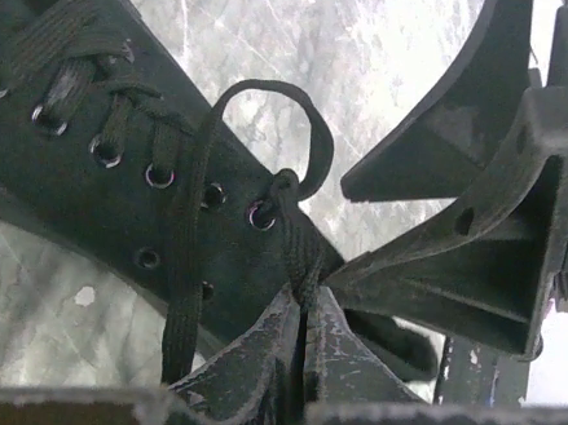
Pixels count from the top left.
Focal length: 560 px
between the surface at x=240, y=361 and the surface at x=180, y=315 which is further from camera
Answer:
the surface at x=180, y=315
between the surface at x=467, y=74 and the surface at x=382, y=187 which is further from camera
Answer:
the surface at x=382, y=187
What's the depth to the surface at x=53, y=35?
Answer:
16.7 cm
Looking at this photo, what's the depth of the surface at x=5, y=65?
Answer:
16.0 cm
